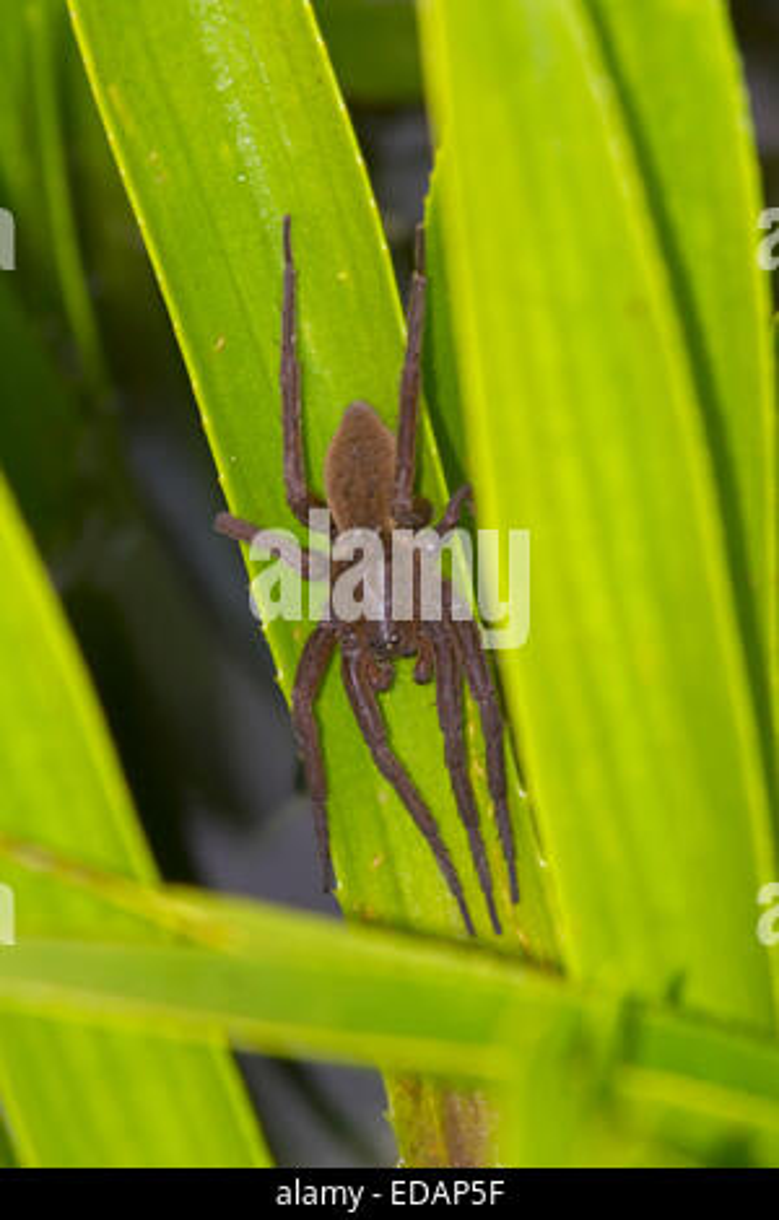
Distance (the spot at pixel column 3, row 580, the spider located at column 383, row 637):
0.04 m
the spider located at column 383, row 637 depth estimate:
0.14 m
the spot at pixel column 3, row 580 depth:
0.10 m
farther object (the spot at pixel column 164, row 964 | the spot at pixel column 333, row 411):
the spot at pixel column 333, row 411
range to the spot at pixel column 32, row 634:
0.10 m
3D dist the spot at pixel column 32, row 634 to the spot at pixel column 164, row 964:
0.02 m
